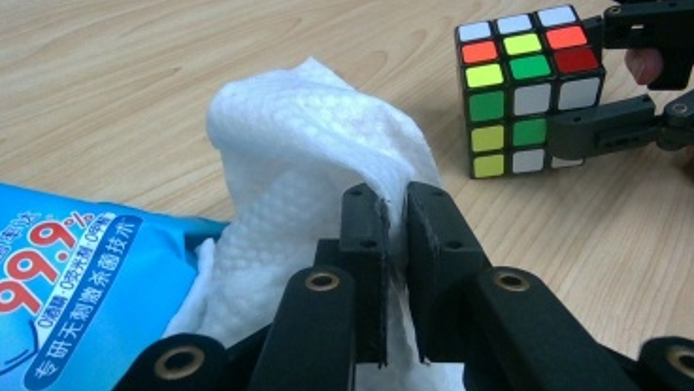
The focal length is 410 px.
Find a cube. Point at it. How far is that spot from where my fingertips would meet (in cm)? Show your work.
Where the fingertips would meet: pixel (391, 227), depth ≈ 11.2 cm
Cube: pixel (525, 84), depth ≈ 17.2 cm
Forward = object depth − fingertip depth = 17.2 − 11.2 = 6.0 cm
Right of the fingertips ≈ 6.2 cm
Down from the fingertips ≈ -5.7 cm
Total distance = √(forward² + right² + down²) = √(6.0² + 6.2² + (-5.7)²) = 10.3 cm
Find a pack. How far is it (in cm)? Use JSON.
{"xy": [44, 289], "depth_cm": 8.4}
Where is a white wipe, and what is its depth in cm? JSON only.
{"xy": [319, 148], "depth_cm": 11.2}
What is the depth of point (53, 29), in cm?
24.1
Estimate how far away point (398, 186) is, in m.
0.110
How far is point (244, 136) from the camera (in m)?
0.118
